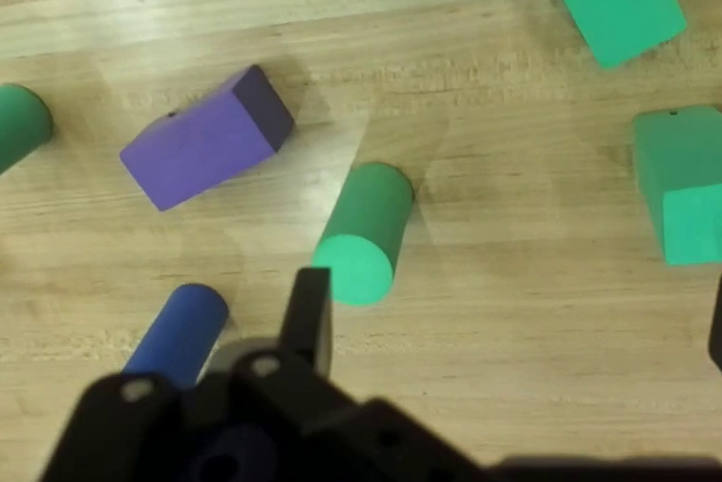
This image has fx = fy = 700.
closest to cam between the blue cylinder @ (x=180, y=334) and the upright green cylinder @ (x=370, y=222)? Answer: The upright green cylinder
What's your best estimate of how long the purple arch is, in cm? Answer: 8.3 centimeters
gripper aperture needed for the purple arch, in cm? Answer: 3.9 centimeters
